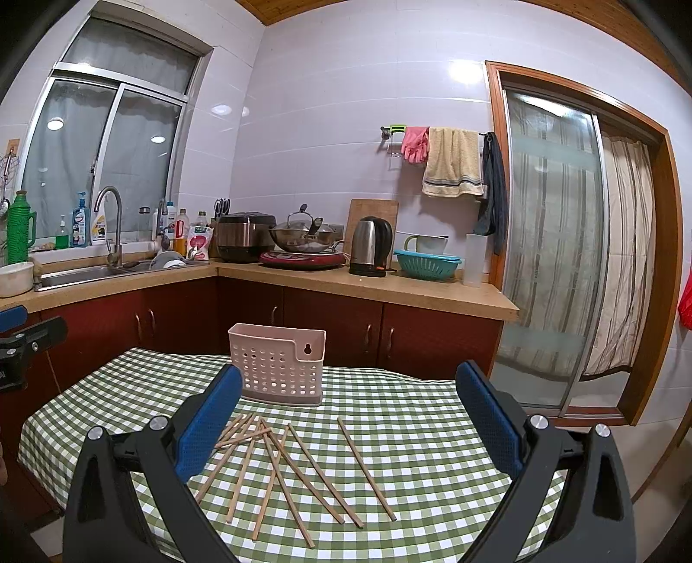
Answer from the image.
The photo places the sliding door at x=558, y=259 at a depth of 122 centimetres.
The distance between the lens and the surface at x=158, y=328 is 79 centimetres.
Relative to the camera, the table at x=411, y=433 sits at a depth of 43 centimetres.
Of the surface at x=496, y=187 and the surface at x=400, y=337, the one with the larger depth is the surface at x=496, y=187.
